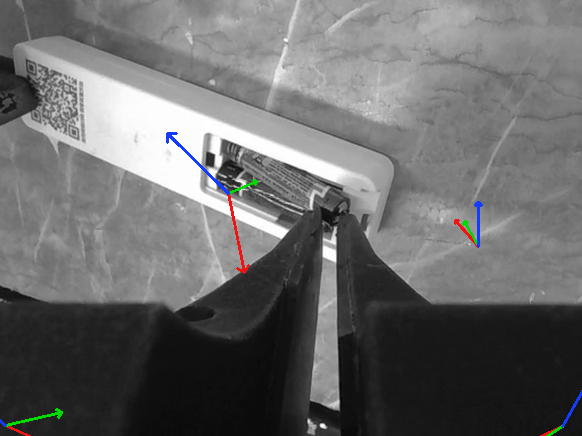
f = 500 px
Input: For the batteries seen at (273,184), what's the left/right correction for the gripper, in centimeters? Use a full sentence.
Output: Lining my fingers up with the batteries seen at (273,184) takes a sideways move of 1.9 cm left.
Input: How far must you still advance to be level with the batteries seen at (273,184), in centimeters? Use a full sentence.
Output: Only counting the approach direction, the batteries seen at (273,184) is forward of the fingertip plane by 1.6 cm.
